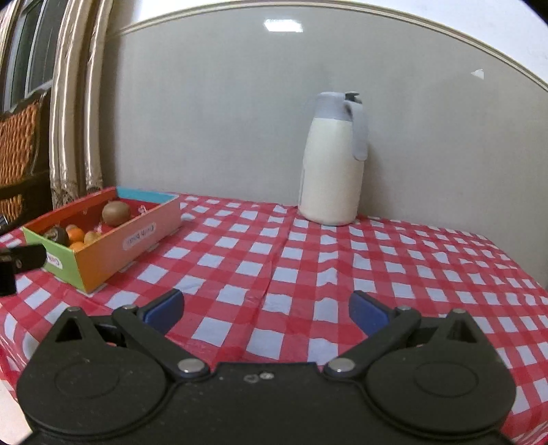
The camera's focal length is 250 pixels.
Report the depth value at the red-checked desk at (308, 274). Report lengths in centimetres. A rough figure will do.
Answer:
approximately 33 centimetres
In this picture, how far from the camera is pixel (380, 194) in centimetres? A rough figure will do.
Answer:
approximately 58 centimetres
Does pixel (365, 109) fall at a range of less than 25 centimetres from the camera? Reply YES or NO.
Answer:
NO
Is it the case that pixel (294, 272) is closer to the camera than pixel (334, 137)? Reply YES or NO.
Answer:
YES
